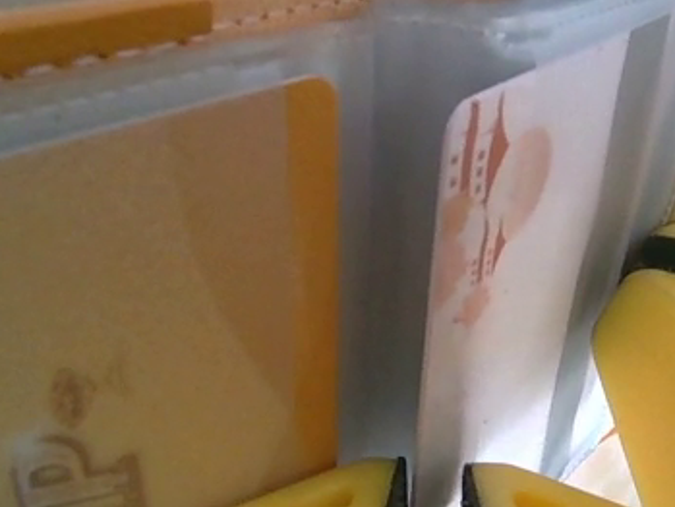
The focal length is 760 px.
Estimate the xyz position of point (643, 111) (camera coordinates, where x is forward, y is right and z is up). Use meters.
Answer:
(0.105, 0.044, 0.021)

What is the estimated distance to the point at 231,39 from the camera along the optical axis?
6.9 centimetres

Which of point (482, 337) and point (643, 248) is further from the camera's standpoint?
point (643, 248)

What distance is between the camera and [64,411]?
70 mm

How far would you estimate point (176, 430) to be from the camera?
7.8 centimetres

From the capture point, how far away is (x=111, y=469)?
75mm

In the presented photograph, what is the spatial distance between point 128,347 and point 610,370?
76 millimetres

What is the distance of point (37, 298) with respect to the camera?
6.4 cm

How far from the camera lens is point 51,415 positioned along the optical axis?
0.227 ft

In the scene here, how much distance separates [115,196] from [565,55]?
5.1cm

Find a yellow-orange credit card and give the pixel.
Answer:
(78, 291)

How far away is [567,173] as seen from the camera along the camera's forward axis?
9.6 cm

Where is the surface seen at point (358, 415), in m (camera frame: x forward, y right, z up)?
(0.097, 0.003, -0.020)

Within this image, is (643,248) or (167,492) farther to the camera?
(643,248)

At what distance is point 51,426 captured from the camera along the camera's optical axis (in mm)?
70

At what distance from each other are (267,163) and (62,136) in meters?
0.017

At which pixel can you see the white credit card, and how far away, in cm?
(542, 194), 9.3 cm

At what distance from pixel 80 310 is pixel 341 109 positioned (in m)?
0.031
